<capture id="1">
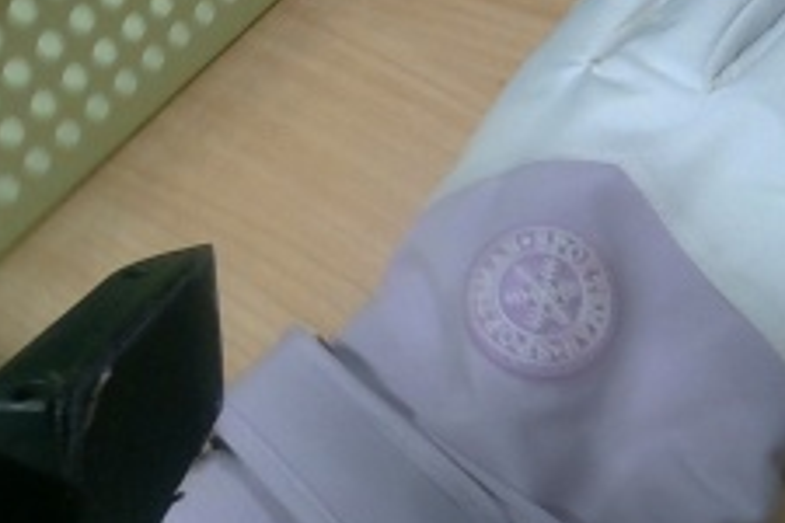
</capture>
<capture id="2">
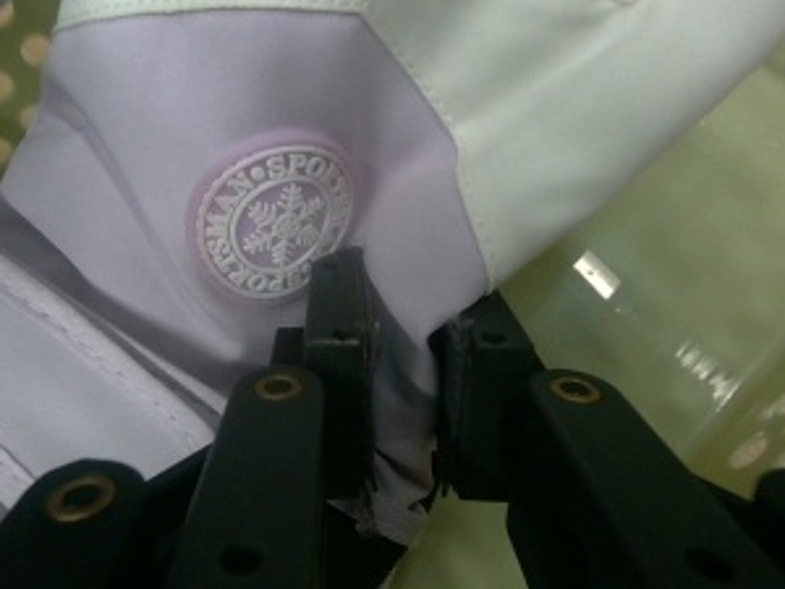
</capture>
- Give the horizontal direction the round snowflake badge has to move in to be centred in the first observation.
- left
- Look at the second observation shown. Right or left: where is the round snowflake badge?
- left
